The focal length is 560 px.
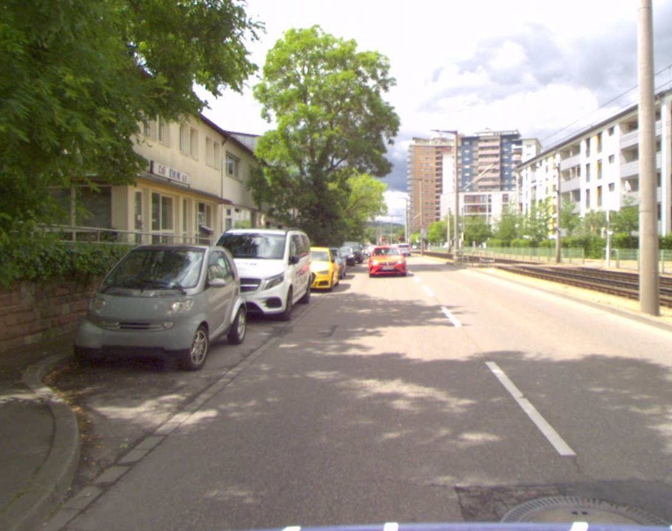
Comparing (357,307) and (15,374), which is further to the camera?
(357,307)

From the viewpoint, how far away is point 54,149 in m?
3.03

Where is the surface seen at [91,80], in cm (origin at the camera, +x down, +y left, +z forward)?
(-103, 133, 322)

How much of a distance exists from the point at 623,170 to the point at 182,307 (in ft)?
173

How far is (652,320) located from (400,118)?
86.0 feet

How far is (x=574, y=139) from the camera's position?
62241 mm

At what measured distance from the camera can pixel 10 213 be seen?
367 cm

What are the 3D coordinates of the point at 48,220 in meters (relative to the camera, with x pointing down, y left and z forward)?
(-0.35, 2.13, 4.48)

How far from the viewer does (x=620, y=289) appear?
1927 centimetres

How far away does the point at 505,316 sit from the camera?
39.8ft

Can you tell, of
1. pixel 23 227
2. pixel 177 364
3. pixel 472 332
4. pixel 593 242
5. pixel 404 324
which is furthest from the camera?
pixel 593 242

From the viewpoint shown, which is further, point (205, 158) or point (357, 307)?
point (205, 158)

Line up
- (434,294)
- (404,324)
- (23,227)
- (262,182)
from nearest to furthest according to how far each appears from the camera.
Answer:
1. (23,227)
2. (404,324)
3. (434,294)
4. (262,182)

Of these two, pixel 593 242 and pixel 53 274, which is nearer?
pixel 53 274

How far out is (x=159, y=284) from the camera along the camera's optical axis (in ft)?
28.5

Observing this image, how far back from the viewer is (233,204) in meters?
30.9

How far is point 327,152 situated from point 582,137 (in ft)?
130

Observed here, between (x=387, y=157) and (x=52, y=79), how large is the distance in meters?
30.8

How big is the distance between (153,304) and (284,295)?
164 inches

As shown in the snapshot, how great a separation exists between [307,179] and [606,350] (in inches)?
998

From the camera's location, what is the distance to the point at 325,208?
33673mm

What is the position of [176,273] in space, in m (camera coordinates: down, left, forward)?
(0.11, 2.35, 8.82)

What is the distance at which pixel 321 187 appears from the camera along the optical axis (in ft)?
110
